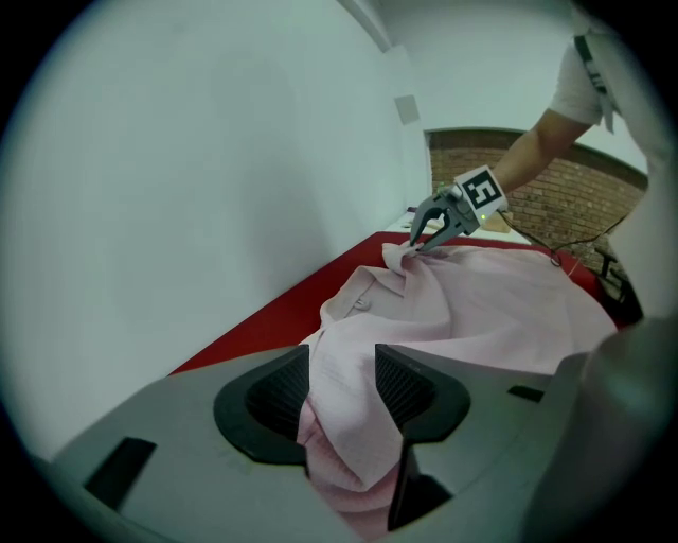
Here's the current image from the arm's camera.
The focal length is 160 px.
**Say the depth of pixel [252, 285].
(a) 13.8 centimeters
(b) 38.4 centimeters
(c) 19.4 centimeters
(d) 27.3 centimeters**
d

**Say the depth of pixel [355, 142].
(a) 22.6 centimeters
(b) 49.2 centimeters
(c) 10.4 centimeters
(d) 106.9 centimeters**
b

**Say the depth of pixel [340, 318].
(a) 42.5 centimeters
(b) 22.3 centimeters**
b

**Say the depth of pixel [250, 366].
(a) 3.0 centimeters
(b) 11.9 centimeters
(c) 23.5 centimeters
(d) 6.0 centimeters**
d

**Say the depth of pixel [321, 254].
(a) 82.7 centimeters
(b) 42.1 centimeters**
b

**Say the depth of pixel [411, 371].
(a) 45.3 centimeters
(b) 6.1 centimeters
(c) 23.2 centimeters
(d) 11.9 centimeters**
b

